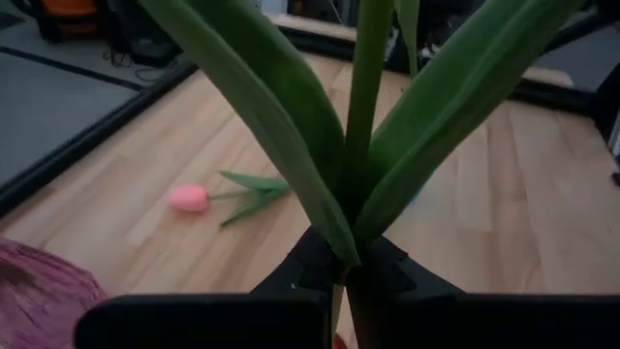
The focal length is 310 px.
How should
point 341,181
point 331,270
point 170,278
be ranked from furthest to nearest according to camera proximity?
point 170,278 > point 341,181 > point 331,270

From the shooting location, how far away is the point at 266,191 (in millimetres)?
382

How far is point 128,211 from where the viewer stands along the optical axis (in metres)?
0.358

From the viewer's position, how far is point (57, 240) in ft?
1.065

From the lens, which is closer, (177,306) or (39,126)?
(177,306)

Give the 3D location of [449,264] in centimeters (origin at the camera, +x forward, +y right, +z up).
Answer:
(34.1, 15.0, -9.5)

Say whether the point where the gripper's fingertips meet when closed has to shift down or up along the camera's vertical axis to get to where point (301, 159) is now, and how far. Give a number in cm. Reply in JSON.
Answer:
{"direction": "up", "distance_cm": 2.3}

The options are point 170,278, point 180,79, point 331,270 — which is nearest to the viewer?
point 331,270

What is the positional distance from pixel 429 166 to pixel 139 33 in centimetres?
255.1

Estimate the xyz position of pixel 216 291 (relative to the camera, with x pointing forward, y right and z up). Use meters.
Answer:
(0.301, -0.092, -0.110)

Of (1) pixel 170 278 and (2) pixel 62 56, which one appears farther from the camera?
(2) pixel 62 56

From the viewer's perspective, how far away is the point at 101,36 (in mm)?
2349

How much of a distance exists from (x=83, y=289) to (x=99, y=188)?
16.5 centimetres

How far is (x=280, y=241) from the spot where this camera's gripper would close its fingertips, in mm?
245

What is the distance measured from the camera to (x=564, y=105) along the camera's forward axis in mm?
582

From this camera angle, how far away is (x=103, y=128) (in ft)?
1.413

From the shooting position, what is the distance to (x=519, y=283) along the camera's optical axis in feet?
1.085

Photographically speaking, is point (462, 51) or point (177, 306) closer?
point (177, 306)

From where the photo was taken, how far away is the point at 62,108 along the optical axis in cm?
179.8

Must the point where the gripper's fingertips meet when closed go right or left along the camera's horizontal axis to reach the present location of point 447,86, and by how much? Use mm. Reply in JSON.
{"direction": "right", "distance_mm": 25}

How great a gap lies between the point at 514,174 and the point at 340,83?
32.8cm

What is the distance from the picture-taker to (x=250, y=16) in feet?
0.261

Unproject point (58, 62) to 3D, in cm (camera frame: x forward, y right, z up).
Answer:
(212.2, -173.3, 78.4)

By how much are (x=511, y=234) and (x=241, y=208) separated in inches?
12.85

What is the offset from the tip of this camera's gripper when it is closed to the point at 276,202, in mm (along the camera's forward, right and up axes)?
(274, -53, -11)

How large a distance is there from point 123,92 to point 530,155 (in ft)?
7.094

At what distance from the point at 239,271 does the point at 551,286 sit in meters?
0.330
